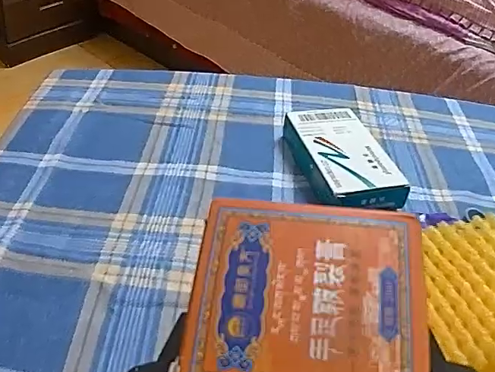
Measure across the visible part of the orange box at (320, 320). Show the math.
Actual size ≈ 4.5 cm
Edges: (189, 310), (427, 329)
Size in pixels = √((427 - 189)² + (329 - 310)²) = 239 px
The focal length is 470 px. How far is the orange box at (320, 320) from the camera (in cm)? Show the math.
Depth = focal length × actual size / size in pixels = 470 × 4.5 / 239 = 8.8 cm
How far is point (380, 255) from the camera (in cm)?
9.2
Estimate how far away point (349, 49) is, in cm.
98.4
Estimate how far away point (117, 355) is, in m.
0.182
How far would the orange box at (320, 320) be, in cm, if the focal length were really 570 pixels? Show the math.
Depth = focal length × actual size / size in pixels = 570 × 4.5 / 239 = 10.7 cm
